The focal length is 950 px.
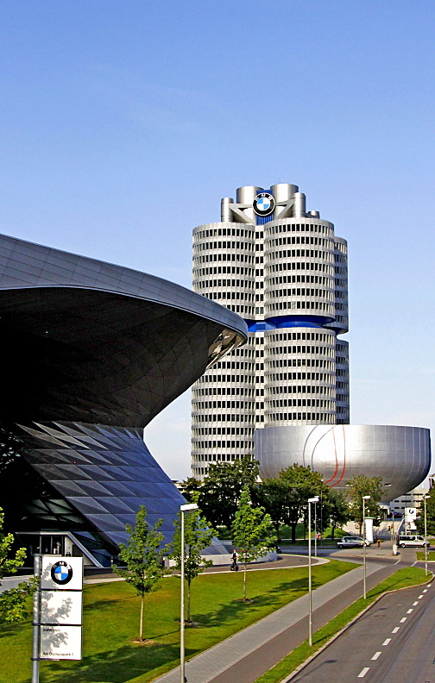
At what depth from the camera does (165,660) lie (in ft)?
123

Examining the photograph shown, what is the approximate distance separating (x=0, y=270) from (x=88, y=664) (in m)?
23.0

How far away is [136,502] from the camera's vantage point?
224ft

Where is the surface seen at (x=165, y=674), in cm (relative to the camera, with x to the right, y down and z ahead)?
(-189, 1211, 3475)

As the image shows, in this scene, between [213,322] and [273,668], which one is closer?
[273,668]

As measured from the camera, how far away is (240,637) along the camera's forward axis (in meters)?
43.2

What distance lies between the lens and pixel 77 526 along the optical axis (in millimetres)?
65676

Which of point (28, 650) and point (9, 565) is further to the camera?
point (28, 650)

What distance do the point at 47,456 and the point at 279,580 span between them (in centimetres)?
1844

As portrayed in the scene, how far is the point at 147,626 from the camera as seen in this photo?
1750 inches

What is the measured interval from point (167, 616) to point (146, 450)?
2913 cm

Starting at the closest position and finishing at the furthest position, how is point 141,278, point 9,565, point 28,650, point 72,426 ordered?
point 9,565, point 28,650, point 141,278, point 72,426

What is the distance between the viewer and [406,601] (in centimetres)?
5846

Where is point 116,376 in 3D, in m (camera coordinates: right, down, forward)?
(-7.21, 2.50, 68.15)

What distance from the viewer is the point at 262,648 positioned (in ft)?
131

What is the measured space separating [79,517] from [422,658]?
33054 millimetres

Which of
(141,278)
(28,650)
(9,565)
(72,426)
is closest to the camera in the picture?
(9,565)

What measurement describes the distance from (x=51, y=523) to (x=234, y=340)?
19844 mm

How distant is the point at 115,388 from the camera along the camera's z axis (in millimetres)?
69556

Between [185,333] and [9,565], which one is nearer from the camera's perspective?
[9,565]

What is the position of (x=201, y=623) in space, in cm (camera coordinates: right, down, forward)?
(-78, 1389, 4694)

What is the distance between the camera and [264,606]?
53.2 meters

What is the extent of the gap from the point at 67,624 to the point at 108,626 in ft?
46.0
